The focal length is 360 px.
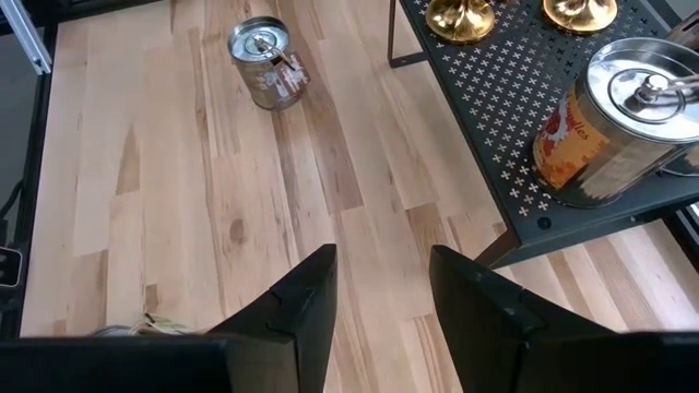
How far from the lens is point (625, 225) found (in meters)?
0.395

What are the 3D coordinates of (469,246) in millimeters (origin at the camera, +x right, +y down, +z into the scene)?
(127, 55, 400)

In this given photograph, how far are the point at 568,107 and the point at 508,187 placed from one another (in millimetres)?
74

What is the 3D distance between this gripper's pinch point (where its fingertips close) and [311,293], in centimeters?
4.2

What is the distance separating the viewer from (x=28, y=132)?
500 millimetres

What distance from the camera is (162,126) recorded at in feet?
1.610

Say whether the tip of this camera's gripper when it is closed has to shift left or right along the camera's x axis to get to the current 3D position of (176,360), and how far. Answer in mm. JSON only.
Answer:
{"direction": "left", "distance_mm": 28}

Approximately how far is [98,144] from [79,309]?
0.223 meters

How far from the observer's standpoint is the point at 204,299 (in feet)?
1.292

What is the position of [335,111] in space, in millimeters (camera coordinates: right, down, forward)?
(-28, -116, 483)

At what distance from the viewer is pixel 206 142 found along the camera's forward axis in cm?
47.6

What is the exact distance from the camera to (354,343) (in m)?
0.368

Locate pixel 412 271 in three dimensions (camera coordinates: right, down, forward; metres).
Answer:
(0.062, 0.082, 0.393)

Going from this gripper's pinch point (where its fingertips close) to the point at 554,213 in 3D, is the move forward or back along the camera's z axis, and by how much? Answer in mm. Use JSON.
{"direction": "forward", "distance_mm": 157}

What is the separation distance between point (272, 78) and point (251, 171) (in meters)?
0.120

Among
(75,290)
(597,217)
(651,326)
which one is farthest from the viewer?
(75,290)

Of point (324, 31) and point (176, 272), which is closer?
point (176, 272)

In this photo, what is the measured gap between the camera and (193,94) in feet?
1.676

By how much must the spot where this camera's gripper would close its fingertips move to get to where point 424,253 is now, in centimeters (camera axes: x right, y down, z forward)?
(6.6, 4.5, 29.1)

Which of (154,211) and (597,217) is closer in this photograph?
(597,217)

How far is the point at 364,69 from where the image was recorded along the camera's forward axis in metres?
0.510

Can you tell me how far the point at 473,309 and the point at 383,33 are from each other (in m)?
0.535

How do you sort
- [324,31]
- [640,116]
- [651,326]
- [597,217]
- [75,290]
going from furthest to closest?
[324,31], [75,290], [651,326], [597,217], [640,116]

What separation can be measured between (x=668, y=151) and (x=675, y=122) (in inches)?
0.62

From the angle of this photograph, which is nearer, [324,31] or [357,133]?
[357,133]

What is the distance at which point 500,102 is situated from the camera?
308 mm

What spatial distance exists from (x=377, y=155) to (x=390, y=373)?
251 millimetres
